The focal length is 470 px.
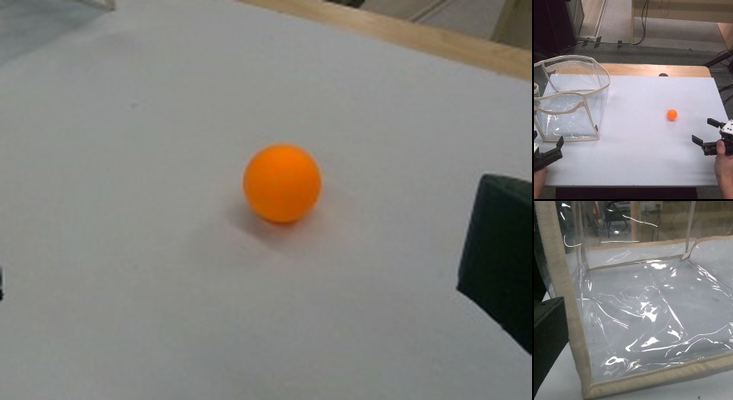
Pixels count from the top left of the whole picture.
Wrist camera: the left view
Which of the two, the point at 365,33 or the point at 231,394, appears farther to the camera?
the point at 365,33

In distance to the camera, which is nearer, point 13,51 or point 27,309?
point 27,309

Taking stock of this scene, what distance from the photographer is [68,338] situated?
0.20 meters

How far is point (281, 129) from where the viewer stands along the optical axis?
1.055ft

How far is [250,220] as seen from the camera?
257mm

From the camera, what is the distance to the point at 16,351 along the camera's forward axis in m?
0.19

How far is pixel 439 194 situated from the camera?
11.08 inches

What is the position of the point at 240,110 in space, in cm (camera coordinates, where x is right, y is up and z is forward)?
(-1.9, 6.4, 33.7)

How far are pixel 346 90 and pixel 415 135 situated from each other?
66mm

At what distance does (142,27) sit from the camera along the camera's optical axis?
0.43 m

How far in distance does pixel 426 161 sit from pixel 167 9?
1.001 feet

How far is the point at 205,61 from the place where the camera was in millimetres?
388

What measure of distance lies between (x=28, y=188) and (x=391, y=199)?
0.693ft

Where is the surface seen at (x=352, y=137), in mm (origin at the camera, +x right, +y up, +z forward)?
(55, 40, 318)

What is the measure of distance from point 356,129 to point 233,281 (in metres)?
0.15

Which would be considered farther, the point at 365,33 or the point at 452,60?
the point at 365,33

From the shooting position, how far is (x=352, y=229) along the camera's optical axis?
25.8cm
